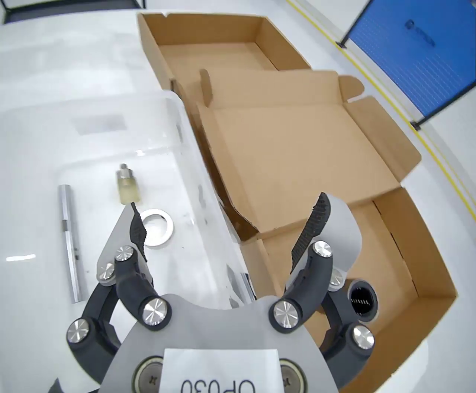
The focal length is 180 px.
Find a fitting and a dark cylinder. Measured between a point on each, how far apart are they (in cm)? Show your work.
Fitting: at (127, 186), depth ~ 24.9 cm
Dark cylinder: at (362, 300), depth ~ 21.7 cm
Gap across the image ~ 34.9 cm
Depth gap = 24.9 - 21.7 = 3.2 cm
Straight-line distance = sqrt(gap across the image**2 + depth gap**2) = sqrt(34.9**2 + 3.2**2) = 35.0 cm
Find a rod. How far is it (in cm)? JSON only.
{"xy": [68, 242], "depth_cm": 22.0}
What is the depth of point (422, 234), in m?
0.300
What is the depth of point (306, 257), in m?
0.078
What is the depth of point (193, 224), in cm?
26.2
